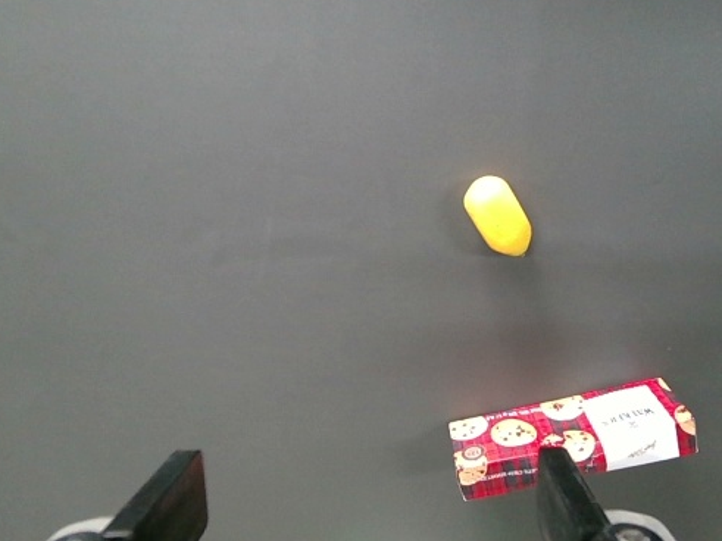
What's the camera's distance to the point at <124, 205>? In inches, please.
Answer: ~23.6 in
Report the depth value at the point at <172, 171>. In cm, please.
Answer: ~58.5 cm
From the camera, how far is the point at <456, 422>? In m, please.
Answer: ~0.622 m
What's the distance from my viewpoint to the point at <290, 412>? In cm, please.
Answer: ~64.2 cm
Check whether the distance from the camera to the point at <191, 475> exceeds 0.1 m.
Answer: yep
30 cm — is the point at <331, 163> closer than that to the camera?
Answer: nope
